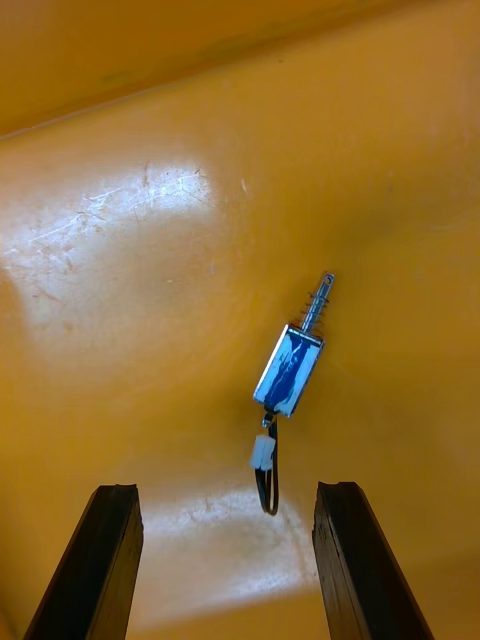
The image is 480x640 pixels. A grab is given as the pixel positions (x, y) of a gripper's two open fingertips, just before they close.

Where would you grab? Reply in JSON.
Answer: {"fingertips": [[239, 343], [330, 382]]}

